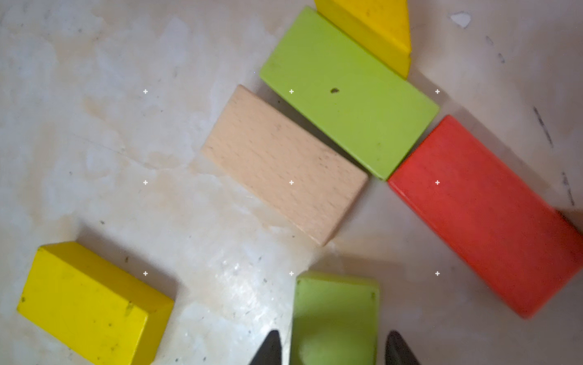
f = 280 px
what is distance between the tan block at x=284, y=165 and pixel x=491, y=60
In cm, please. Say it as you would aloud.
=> nine centimetres
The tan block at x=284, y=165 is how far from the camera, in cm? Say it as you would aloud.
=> ten centimetres
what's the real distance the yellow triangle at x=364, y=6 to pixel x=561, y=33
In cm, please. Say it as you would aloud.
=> eight centimetres
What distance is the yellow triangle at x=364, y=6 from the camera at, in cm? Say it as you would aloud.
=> eight centimetres
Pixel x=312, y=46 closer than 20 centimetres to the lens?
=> yes
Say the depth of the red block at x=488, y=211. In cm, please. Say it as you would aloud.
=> eight centimetres
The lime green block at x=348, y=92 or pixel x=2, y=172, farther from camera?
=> pixel x=2, y=172
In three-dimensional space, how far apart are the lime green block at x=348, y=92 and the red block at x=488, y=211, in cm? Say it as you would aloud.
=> six centimetres
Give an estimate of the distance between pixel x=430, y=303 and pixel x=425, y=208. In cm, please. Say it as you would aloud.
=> four centimetres
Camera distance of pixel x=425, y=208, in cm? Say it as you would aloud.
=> nine centimetres
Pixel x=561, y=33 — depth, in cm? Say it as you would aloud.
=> nine centimetres
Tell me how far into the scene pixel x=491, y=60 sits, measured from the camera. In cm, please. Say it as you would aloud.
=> ten centimetres
